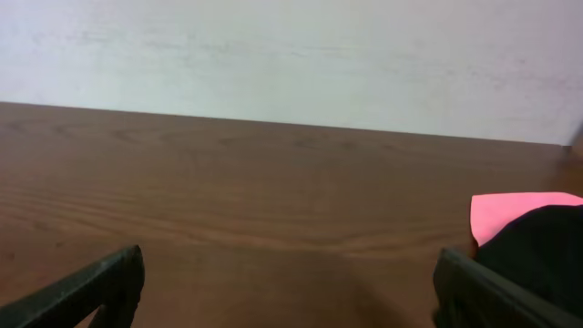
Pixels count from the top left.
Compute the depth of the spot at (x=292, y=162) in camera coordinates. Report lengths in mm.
It's 482 millimetres away.
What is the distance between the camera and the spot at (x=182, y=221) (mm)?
It's 346 millimetres away.
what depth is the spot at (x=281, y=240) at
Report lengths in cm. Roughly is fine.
Looks like 33 centimetres.
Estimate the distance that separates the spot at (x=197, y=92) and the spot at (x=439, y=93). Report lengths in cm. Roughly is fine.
Straight line: 47 centimetres.
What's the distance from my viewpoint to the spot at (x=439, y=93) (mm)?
Roughly 565 millimetres.
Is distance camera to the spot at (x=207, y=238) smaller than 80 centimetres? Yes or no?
yes
